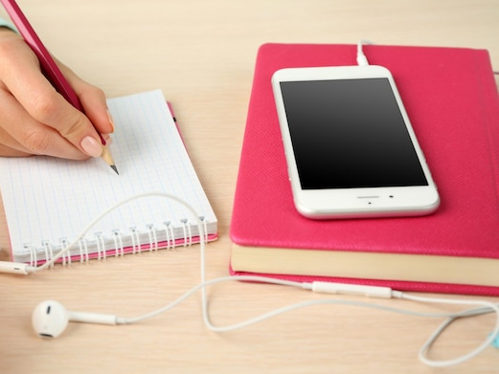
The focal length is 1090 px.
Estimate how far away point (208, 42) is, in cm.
70.3
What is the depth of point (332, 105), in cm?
58.8
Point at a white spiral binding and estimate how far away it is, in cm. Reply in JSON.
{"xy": [119, 247], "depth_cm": 54.4}
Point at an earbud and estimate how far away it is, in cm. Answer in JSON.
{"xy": [60, 318], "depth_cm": 50.6}
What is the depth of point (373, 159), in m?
0.55
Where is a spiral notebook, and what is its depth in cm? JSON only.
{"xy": [99, 187], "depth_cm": 57.4}
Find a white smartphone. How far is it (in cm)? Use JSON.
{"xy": [351, 143], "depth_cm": 56.3}
